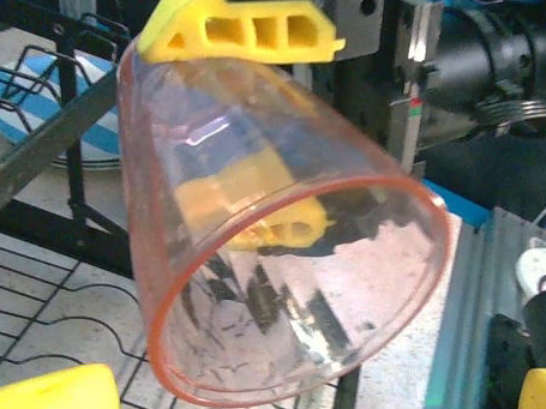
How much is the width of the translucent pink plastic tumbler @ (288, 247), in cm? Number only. 7.3
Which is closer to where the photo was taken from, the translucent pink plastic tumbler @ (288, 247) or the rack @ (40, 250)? translucent pink plastic tumbler
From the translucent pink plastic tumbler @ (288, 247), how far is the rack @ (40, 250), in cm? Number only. 38.3
